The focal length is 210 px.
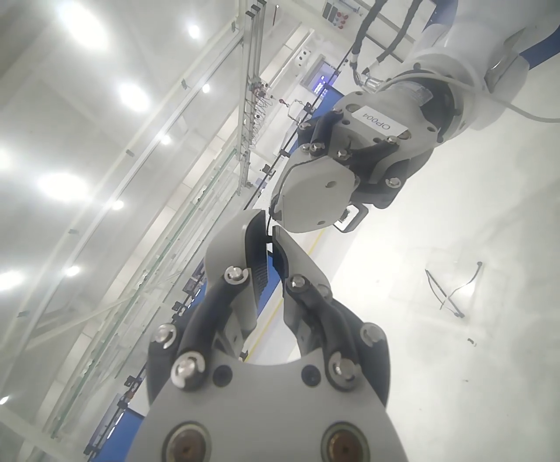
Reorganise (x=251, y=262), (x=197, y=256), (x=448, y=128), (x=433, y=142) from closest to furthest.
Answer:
(x=251, y=262), (x=433, y=142), (x=448, y=128), (x=197, y=256)

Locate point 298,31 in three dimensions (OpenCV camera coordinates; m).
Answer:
(0.615, -4.614, 4.607)

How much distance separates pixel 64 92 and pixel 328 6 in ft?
14.529

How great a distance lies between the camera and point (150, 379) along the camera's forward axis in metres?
0.061

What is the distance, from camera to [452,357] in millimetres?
235

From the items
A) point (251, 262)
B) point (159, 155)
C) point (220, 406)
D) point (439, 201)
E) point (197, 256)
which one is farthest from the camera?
point (197, 256)

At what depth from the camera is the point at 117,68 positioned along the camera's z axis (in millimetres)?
3138

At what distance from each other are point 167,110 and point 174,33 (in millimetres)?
1308

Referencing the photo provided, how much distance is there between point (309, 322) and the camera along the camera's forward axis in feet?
0.261

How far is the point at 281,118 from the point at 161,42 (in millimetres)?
2923

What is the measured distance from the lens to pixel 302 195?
0.126 m

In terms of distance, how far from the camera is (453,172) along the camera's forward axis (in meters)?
0.406

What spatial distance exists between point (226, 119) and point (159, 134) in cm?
204.0

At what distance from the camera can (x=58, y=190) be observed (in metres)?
3.266

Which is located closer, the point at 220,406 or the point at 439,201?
the point at 220,406

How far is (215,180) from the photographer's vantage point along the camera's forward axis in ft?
19.317

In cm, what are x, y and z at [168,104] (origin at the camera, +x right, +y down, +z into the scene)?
(-201.7, -247.1, 397.4)

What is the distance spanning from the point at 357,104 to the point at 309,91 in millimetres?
5677

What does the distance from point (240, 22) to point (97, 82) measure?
9.983 ft

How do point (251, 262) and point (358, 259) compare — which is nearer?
point (251, 262)

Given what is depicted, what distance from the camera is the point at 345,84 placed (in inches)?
136.55

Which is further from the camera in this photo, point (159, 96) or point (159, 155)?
point (159, 155)

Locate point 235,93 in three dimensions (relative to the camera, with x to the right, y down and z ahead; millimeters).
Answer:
(-928, -3495, 5240)
